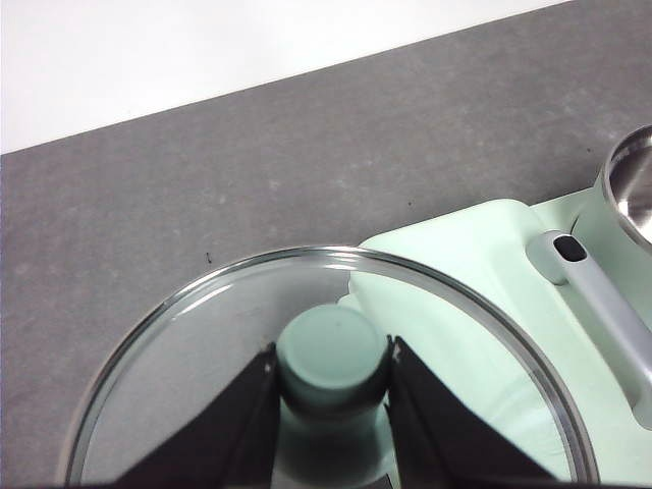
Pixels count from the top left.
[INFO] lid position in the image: 204,336
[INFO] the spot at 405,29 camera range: 687 millimetres
